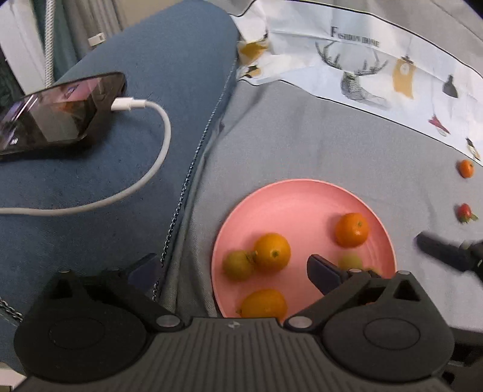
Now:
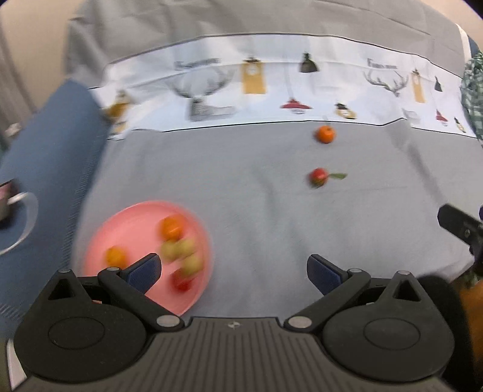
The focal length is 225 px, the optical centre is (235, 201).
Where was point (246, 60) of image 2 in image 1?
[403, 57]
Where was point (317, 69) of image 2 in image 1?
[457, 96]
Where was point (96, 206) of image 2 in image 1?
[233, 159]
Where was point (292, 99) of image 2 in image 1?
[435, 117]
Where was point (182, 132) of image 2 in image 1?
[339, 106]
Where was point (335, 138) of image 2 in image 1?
[472, 176]
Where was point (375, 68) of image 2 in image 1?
out of view
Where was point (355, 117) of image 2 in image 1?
[479, 158]
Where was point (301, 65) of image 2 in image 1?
[444, 85]
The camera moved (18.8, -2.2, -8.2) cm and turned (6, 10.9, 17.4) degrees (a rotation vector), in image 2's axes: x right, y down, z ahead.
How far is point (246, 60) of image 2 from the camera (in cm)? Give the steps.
Match in image 1: (403, 57)
Lens distortion: too large to triangulate
Estimated depth: about 53.6 cm
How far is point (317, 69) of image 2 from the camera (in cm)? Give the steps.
Match in image 1: (457, 96)
Lens distortion: too large to triangulate
Estimated depth: about 54.9 cm
